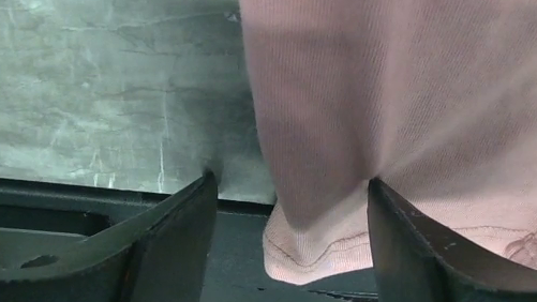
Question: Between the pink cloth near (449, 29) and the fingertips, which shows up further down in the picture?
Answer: the fingertips

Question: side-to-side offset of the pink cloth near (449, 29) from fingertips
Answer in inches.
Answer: right: 1.6

